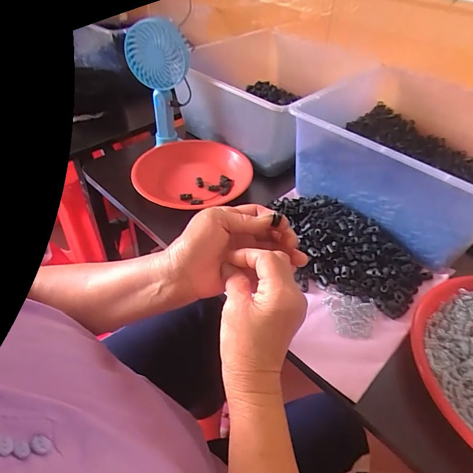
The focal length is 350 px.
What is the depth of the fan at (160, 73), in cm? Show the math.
Edges: (136, 22), (177, 139)
Real span ≈ 20.6 cm
Span in pixels = √((177 − 136)² + (139 − 22)²) = 124 px
Depth = focal length × real span / span in pixels = 350 × 20.6 / 124 = 58.1 cm
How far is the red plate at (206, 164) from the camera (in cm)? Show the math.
Edges: (130, 174), (253, 174)
Real span ≈ 20.8 cm
Span in pixels = 253 − 130 = 123 px
Depth = focal length × real span / span in pixels = 350 × 20.8 / 123 = 59.2 cm
